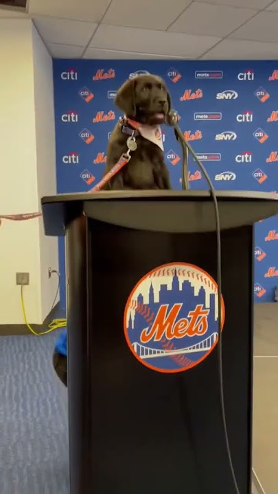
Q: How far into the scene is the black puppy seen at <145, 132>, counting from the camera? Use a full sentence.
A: By my estimate, the black puppy seen at <145, 132> is 2.21 m from the camera.
